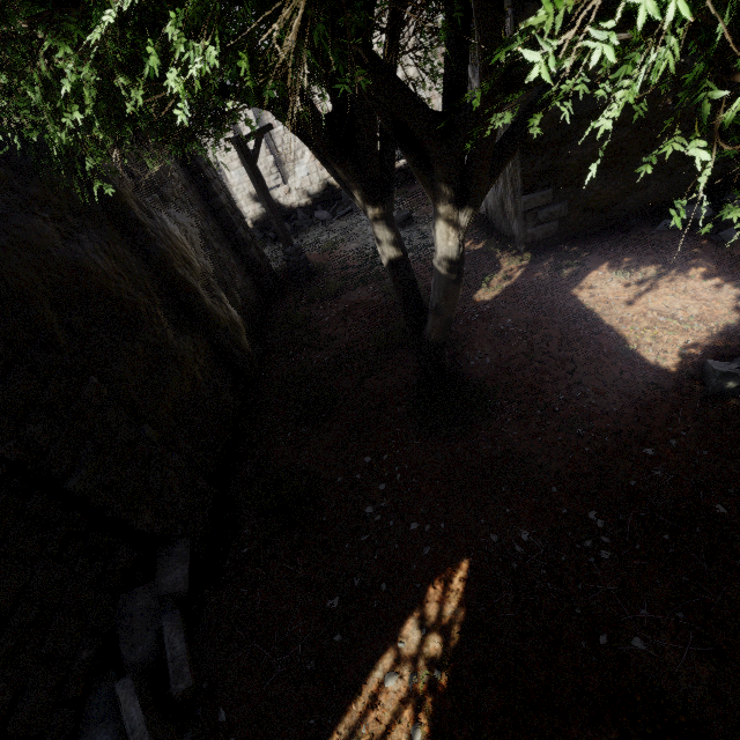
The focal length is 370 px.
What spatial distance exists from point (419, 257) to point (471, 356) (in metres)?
5.45

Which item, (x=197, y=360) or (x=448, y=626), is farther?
(x=197, y=360)

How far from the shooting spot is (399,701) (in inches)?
158

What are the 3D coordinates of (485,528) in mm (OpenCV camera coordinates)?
(1572, 2172, 5055)

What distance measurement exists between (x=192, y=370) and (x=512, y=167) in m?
8.67

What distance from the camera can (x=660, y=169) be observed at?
8.77 m

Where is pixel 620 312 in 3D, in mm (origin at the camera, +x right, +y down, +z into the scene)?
(4884, -1117, 7219)

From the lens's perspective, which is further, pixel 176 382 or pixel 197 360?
pixel 197 360

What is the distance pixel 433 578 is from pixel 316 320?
7.95 metres

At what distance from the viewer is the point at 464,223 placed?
13.6ft

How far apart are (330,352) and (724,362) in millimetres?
7526

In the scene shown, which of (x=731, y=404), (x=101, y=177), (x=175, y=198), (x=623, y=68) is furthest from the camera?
(x=175, y=198)

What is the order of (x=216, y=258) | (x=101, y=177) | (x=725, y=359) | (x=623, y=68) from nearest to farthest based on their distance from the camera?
(x=623, y=68) → (x=725, y=359) → (x=101, y=177) → (x=216, y=258)

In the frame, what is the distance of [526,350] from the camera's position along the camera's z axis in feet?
23.9

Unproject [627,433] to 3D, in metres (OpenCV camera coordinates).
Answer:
(3.75, 0.92, 5.39)

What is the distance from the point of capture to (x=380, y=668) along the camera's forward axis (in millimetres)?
4285

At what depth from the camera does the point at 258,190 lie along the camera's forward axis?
39.0 feet

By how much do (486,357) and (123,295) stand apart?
6.68m

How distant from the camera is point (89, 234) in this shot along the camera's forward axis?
5.87 m

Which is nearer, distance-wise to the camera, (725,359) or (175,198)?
(725,359)

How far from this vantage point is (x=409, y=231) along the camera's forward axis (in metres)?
13.9

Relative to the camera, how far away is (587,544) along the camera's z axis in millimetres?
4512

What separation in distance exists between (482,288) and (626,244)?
11.1ft
